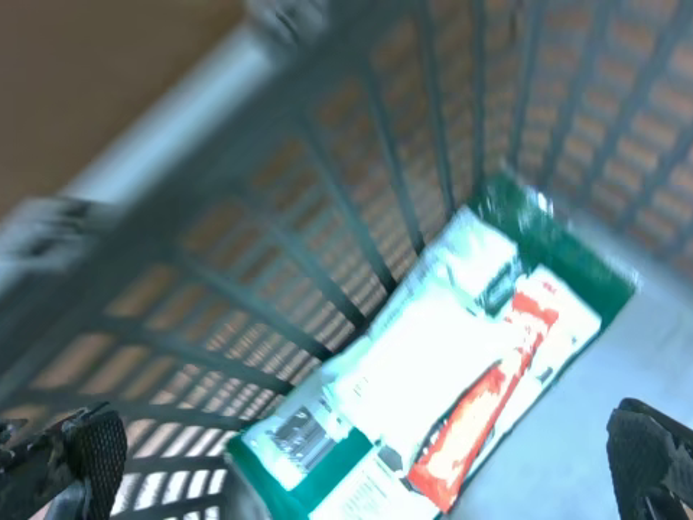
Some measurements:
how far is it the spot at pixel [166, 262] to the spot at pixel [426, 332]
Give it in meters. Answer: About 0.188 m.
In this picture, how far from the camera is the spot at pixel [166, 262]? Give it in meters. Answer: About 0.180 m.
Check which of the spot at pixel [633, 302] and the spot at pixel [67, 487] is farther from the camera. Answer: The spot at pixel [633, 302].
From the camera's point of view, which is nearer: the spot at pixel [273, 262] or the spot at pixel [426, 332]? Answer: The spot at pixel [273, 262].
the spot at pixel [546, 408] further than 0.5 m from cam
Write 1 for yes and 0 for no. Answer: 0
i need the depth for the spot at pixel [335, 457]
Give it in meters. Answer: About 0.319 m.
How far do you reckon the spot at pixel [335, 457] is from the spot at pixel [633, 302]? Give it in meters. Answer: About 0.237 m.
